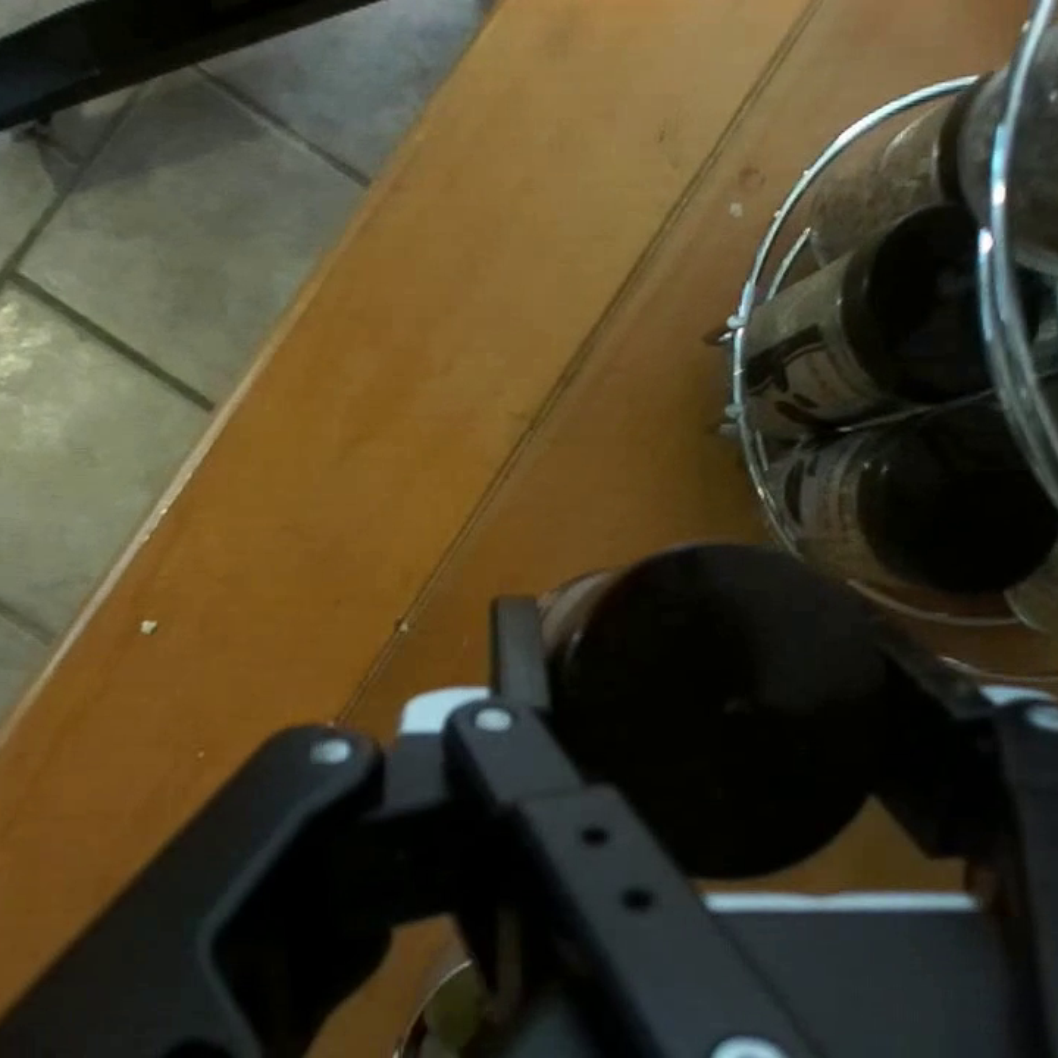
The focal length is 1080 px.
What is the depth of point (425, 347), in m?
0.338
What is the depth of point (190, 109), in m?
1.193
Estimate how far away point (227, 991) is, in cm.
8.6
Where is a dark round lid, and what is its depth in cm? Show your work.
Pixel: (731, 735)
Opposite edges: (608, 570), (855, 813)
Apparent span = sqrt((855 - 608)**2 + (813 - 570)**2) = 346 px
Actual span ~ 4.3 cm
Distance from the camera = focal length * actual span / apparent span = 1080 * 4.3 / 346 = 13.4 cm
